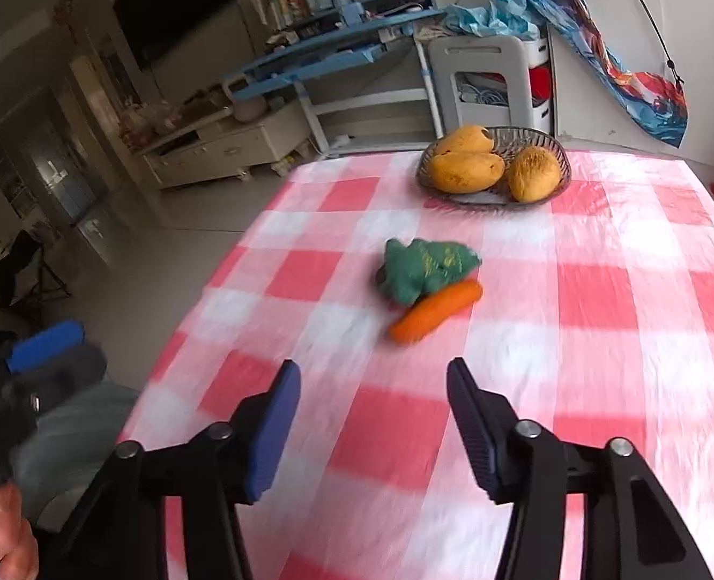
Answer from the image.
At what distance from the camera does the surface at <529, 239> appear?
22.4cm.
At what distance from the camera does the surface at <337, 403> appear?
19.0cm.
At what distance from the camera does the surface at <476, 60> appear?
80.9cm.
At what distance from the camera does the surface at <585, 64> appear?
65.2cm.
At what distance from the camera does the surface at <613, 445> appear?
5.7cm.
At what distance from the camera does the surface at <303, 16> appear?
104.2cm.
